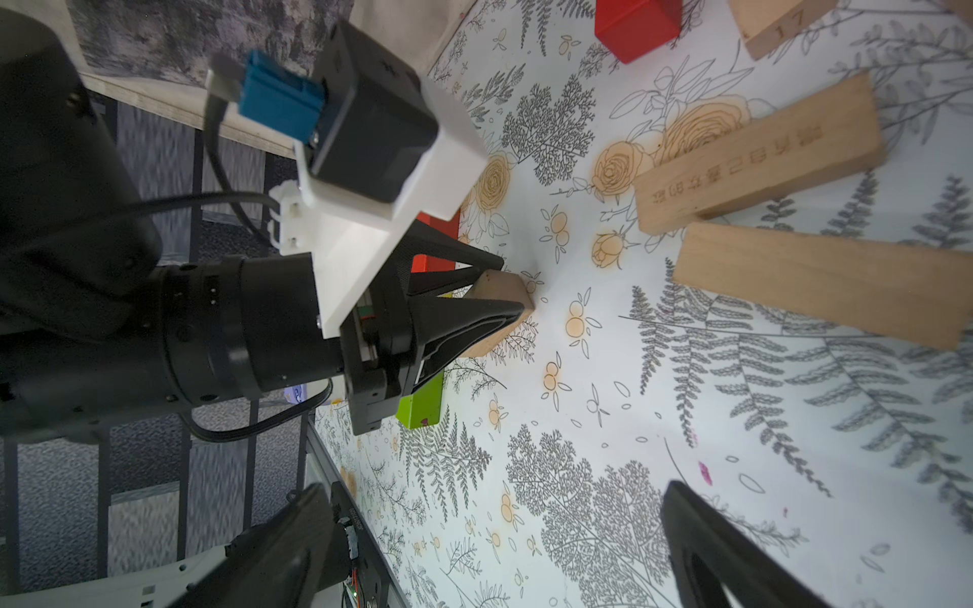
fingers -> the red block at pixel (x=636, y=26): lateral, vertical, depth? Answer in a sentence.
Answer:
Reaching the red block at pixel (x=636, y=26) means the fingers travel 65 mm right, 125 mm up and 130 mm forward.
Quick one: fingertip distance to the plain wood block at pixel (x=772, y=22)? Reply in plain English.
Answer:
Straight-line range from the fingertips to the plain wood block at pixel (x=772, y=22): 178 mm.
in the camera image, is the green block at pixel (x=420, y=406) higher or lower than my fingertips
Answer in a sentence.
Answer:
The green block at pixel (x=420, y=406) is higher in the camera image.
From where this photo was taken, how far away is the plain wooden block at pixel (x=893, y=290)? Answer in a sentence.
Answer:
The plain wooden block at pixel (x=893, y=290) has a depth from the camera of 98 mm.
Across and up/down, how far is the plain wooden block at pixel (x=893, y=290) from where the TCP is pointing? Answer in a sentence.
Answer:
For the TCP to aim directly at the plain wooden block at pixel (x=893, y=290), the required in-plane correction is 115 mm right and 48 mm up.
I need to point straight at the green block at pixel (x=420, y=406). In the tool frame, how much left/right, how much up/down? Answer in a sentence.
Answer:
Aligning the claw with the green block at pixel (x=420, y=406) in the tool frame takes 63 mm left and 117 mm down.
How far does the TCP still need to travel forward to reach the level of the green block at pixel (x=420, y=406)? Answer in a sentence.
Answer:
Ignoring sideways offset, the green block at pixel (x=420, y=406) is ahead of the fingertips along the approach axis by 165 mm.
